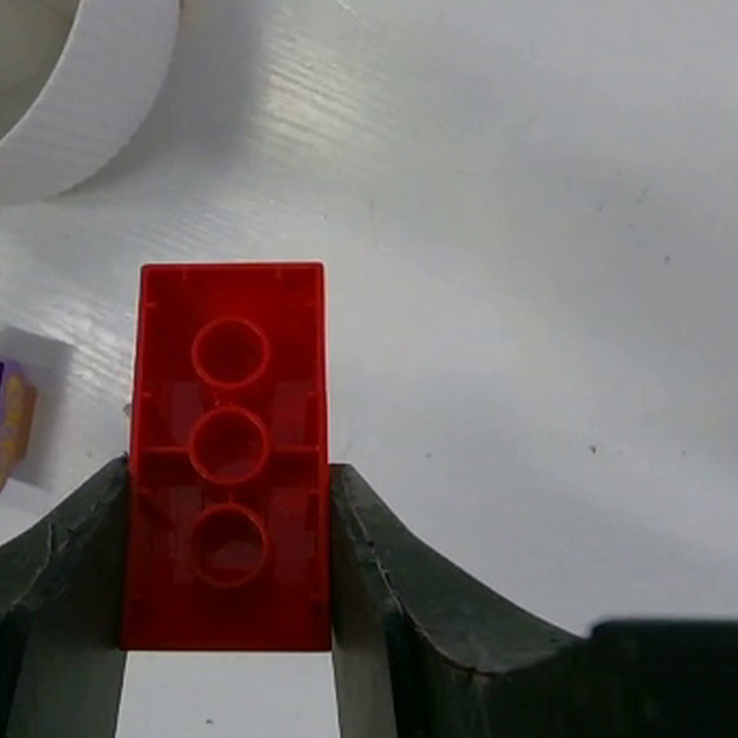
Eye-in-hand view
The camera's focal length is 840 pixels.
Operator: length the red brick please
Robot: Approx. 0.062 m.
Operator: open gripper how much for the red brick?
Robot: Approx. 0.031 m.
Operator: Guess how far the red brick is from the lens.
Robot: Approx. 0.136 m.
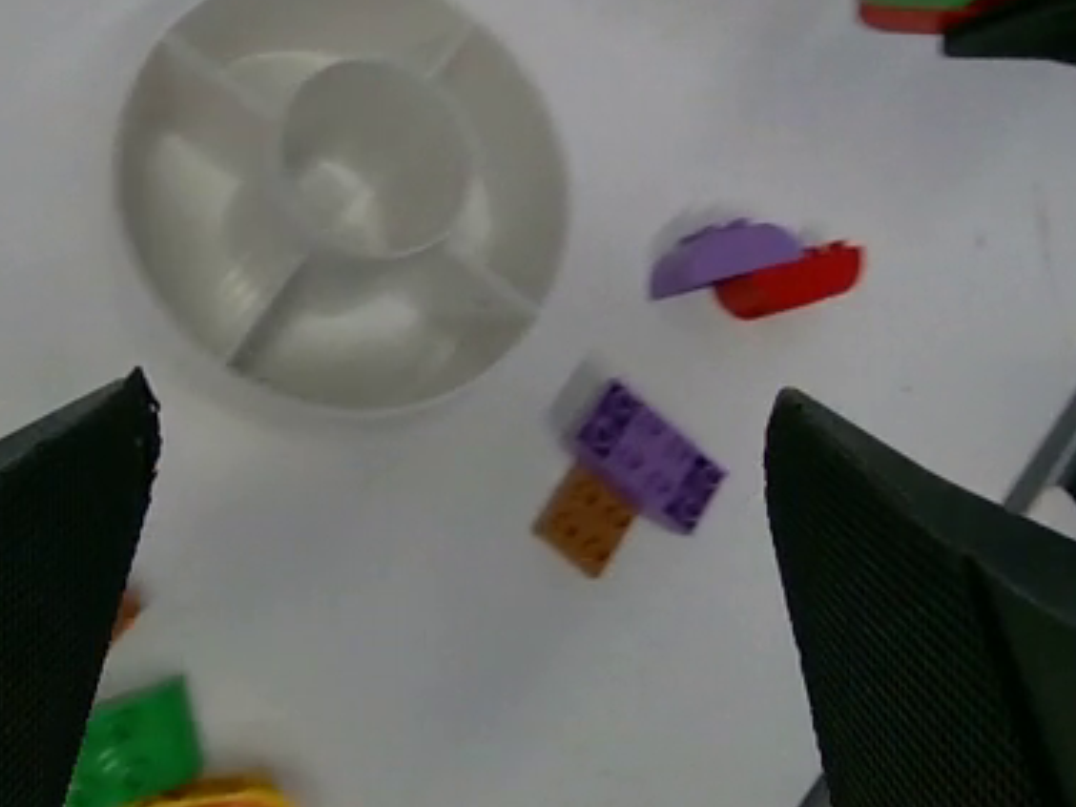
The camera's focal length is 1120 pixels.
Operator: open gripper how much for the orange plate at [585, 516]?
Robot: Approx. 0.035 m.
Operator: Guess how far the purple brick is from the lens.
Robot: Approx. 0.443 m.
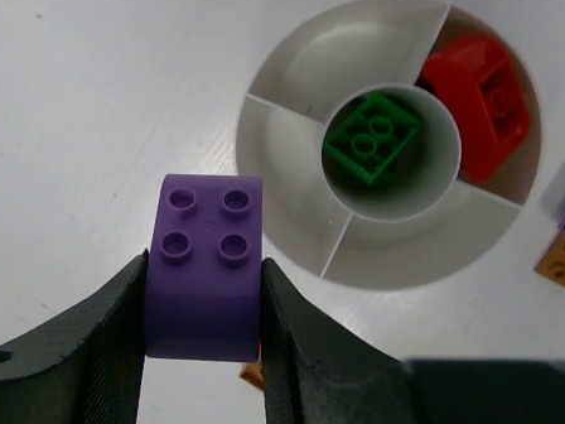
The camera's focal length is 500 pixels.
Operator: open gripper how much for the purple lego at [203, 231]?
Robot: Approx. 0.030 m.
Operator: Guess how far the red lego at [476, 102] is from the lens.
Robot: Approx. 0.212 m.
